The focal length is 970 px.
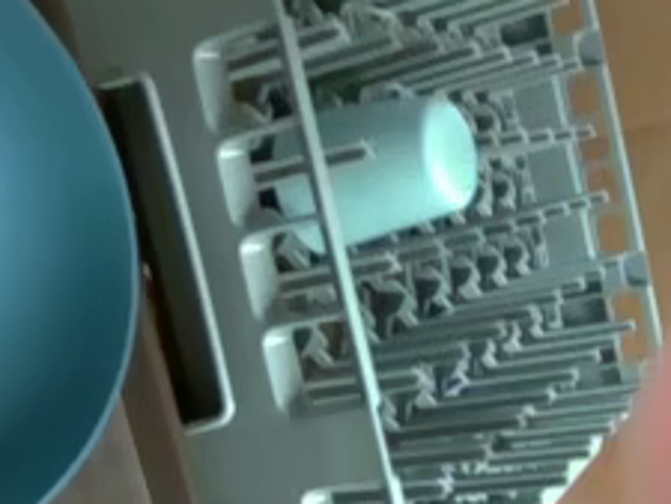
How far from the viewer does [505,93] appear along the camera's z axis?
75.0 centimetres

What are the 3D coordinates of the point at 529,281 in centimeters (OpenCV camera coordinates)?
(15.5, 2.4, 75.9)

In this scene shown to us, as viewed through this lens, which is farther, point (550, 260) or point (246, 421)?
point (550, 260)

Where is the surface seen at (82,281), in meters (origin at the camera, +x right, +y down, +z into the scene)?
(-0.089, 0.011, 0.361)

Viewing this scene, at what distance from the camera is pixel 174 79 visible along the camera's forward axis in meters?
0.41

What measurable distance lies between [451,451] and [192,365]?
0.19 metres

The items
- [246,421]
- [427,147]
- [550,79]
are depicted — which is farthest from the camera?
[550,79]

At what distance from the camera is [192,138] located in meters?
0.41

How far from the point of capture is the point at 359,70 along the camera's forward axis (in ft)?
1.89

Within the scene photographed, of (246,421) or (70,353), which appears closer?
(70,353)

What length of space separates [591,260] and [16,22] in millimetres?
561

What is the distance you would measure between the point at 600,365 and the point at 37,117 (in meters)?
0.56

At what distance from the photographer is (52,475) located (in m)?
0.32

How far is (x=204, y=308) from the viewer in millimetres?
416

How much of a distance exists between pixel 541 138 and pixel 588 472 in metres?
0.33

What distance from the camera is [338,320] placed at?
39.7 centimetres

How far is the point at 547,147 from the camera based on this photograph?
2.518 feet

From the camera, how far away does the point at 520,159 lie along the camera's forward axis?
2.508ft

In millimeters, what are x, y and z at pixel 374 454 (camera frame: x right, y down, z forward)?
(17, 83, 393)

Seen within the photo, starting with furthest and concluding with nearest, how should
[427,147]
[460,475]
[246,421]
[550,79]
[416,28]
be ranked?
[550,79] → [416,28] → [460,475] → [427,147] → [246,421]

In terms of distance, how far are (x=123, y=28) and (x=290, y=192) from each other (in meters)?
0.10

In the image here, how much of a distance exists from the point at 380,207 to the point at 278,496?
0.15 m

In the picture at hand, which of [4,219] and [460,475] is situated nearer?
[4,219]
